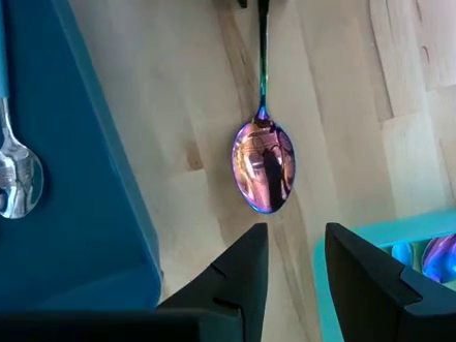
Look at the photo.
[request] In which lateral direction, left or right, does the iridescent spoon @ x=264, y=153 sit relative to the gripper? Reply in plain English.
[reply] To center on the iridescent spoon @ x=264, y=153, the arm must translate left.
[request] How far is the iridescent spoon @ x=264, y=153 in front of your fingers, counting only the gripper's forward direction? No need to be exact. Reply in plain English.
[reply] For the fingertips to be even with the iridescent spoon @ x=264, y=153, the arm must advance 11 centimeters.
